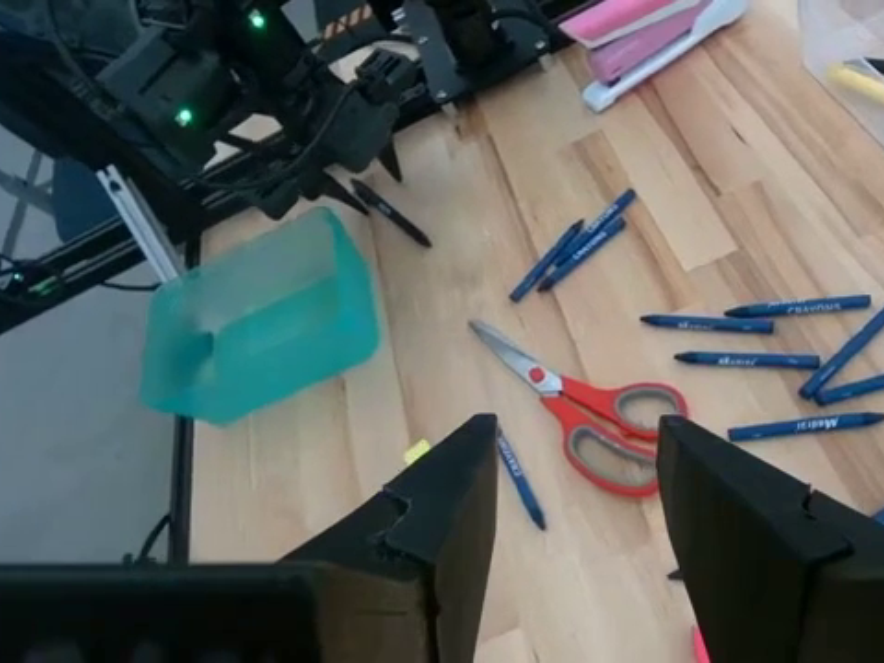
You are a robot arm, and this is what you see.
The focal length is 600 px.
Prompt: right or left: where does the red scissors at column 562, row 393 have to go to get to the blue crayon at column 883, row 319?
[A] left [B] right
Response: [B] right

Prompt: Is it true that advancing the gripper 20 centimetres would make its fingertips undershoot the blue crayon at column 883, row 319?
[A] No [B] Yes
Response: [B] Yes

